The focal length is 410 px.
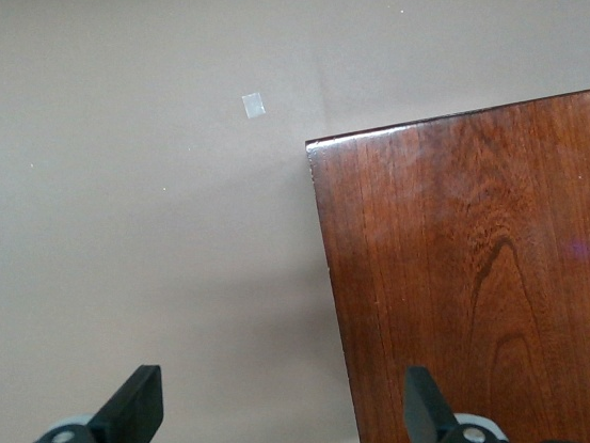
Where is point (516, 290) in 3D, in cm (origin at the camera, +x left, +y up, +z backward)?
(-19.8, -6.2, -36.0)

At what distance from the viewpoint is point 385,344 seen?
1.207 feet

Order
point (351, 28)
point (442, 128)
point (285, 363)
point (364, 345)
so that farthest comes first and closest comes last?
1. point (285, 363)
2. point (351, 28)
3. point (364, 345)
4. point (442, 128)

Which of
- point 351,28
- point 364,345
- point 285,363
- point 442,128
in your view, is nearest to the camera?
point 442,128

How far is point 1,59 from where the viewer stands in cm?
55.3

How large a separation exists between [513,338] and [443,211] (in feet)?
0.442

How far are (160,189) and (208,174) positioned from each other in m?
0.069

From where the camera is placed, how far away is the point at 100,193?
1.868 feet

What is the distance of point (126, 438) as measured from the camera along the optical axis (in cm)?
12.5

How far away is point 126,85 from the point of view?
21.72 inches

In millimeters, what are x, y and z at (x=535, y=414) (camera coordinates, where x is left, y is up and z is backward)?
(-224, -180, -374)

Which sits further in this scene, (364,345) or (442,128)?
(364,345)

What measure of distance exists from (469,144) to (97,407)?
0.607 metres

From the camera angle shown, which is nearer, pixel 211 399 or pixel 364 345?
pixel 364 345

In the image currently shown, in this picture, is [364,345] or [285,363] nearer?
[364,345]

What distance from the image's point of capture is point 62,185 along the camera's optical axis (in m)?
0.570

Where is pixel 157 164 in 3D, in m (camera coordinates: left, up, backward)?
(0.185, 0.076, -0.562)

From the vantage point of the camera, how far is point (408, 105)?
546 mm

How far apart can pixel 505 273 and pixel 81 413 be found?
1.975 ft

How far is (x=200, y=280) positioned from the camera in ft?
1.899

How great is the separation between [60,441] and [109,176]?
51.2cm

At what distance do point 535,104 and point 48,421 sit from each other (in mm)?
735

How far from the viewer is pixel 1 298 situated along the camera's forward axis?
590 millimetres
